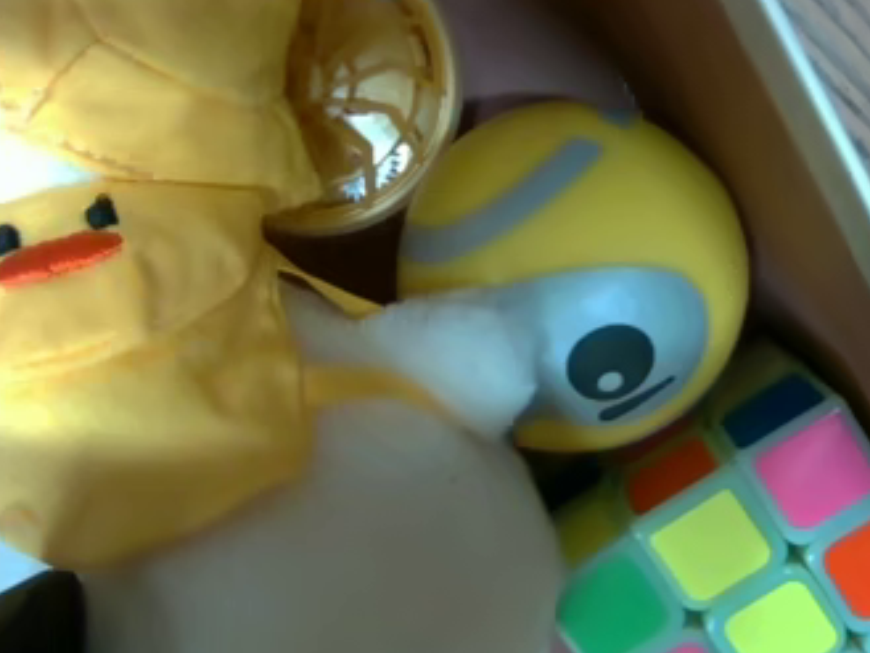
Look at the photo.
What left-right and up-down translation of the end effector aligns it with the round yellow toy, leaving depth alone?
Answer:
right by 0.8 cm; up by 3.1 cm
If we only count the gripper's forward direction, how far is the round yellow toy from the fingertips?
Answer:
4.5 cm
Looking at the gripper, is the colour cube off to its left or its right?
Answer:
right
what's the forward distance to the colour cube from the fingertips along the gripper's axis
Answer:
2.9 cm
